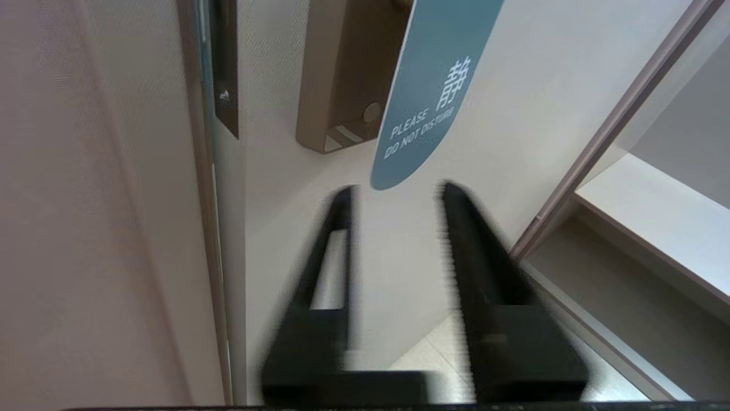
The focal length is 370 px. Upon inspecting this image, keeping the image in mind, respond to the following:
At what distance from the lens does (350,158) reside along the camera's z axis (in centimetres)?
28.1

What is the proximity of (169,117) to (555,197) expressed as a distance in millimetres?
1048

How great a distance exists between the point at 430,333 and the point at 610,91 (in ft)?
2.428

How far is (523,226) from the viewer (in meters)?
1.043

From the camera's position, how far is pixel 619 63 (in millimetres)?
649

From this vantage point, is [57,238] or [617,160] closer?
[57,238]

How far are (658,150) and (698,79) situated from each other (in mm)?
231

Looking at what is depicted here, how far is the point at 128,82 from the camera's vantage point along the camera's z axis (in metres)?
0.180

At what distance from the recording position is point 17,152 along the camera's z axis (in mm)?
180

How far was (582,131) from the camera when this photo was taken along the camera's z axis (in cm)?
78.5

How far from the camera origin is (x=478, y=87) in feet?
1.190

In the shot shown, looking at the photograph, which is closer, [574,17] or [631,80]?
[574,17]

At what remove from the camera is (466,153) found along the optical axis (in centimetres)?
44.6

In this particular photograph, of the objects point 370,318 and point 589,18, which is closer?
point 589,18

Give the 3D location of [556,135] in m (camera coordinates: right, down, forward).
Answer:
(0.342, -0.133, 0.668)

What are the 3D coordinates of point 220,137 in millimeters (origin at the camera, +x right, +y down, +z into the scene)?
(-84, -42, 213)

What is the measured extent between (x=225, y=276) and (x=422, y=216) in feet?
0.859
